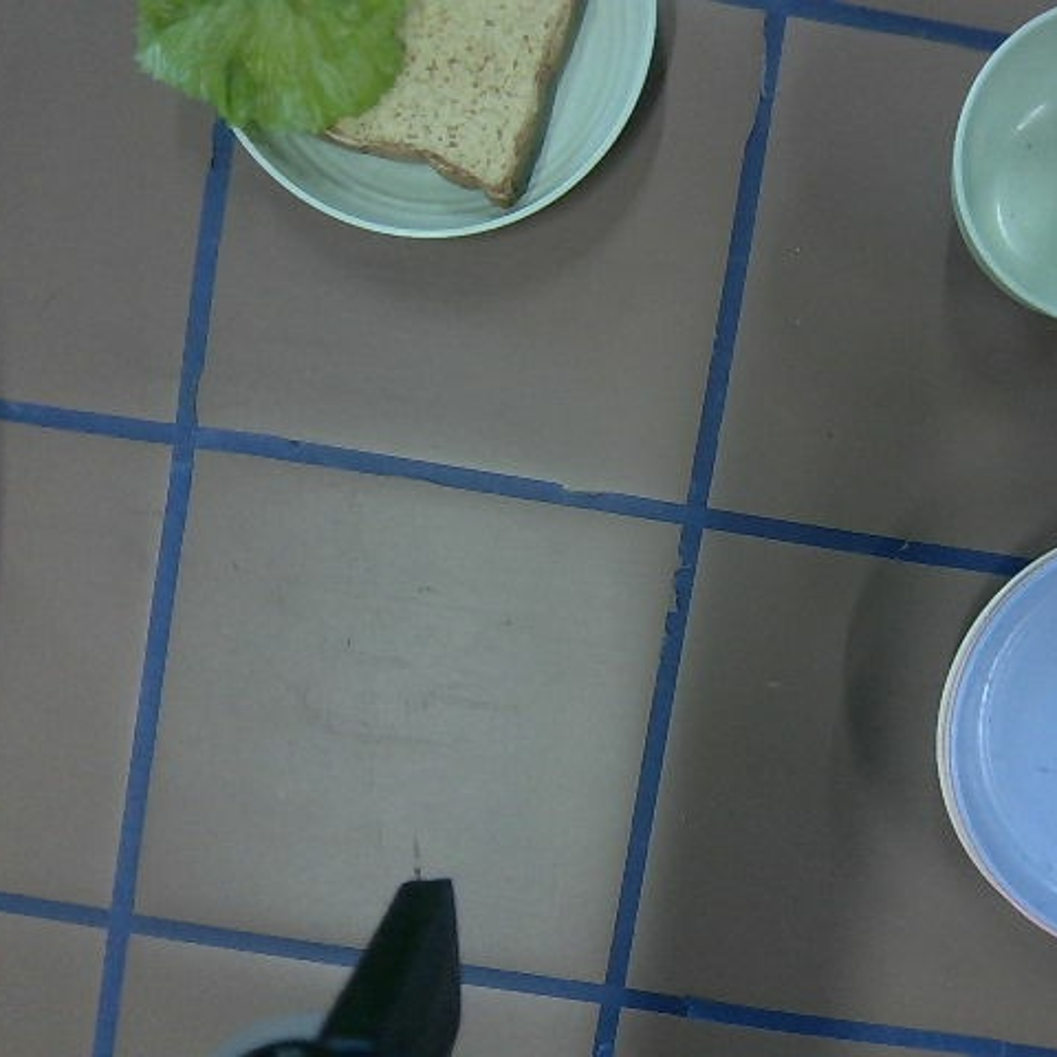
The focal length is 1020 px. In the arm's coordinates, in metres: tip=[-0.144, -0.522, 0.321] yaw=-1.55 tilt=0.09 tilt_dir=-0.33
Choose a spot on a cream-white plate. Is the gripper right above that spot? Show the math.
Cream-white plate: at (371, 192)
Spot straight below the gripper: (692, 633)
Offset right in the image ≈ -0.143 m
Offset up in the image ≈ 0.206 m
Image right, in the arm's axes = (cos(yaw), sin(yaw)) = (cos(-1.55), sin(-1.55)) = (0.021, -1.000)
Image up, in the arm's axes = (-sin(yaw), cos(yaw)) = (1.000, 0.021)
Move = offset right × image right + offset up × image up = -0.143 × (0.021, -1.000) + 0.206 × (1.000, 0.021) = (0.203, 0.147) m
Target = tip + move = (-0.144, -0.522) + (0.203, 0.147) = (0.059, -0.375) m
Distance to move = √(0.203² + 0.147²) = 0.251 m
Lined up (within 0.02 m)? 0.251 ≥ 0.02, so no
